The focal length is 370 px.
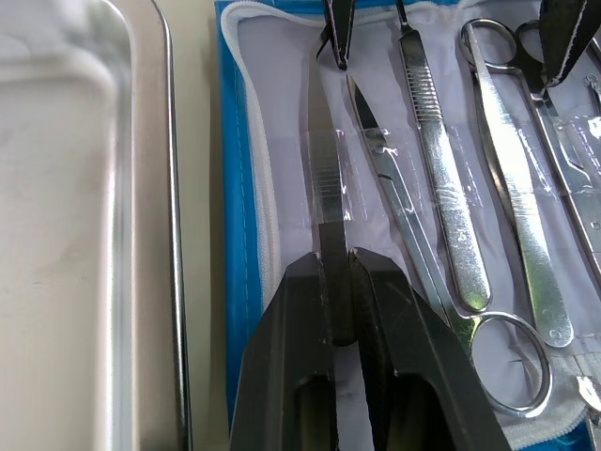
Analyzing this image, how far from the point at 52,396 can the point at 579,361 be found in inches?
5.54

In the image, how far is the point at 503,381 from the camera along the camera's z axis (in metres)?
0.097

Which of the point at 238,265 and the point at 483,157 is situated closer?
the point at 238,265

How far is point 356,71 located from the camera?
5.32 inches

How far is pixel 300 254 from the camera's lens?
0.107 metres

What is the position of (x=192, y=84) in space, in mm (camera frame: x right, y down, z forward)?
(-40, -51, 133)

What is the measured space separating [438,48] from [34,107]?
5.96 inches

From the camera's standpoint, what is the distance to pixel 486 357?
9.8 cm

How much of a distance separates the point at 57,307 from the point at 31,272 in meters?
0.016

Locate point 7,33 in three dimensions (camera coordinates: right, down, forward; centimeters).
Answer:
(-10.9, -7.1, 13.5)

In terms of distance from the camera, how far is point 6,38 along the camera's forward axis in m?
0.136

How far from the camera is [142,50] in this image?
11.0 centimetres

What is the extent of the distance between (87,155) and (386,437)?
11.9 cm

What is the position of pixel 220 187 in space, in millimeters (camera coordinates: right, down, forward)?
(-26, -12, 117)

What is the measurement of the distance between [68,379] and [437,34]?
168 mm

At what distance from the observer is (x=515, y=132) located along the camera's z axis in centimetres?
12.5

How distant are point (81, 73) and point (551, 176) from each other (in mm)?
165

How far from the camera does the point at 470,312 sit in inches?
3.99

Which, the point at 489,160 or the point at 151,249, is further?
the point at 489,160

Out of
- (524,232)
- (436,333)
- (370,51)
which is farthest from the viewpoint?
(370,51)

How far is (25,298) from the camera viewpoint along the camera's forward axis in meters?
0.105

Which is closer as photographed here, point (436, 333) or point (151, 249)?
point (436, 333)

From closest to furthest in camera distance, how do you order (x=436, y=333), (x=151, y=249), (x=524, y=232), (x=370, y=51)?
(x=436, y=333)
(x=151, y=249)
(x=524, y=232)
(x=370, y=51)
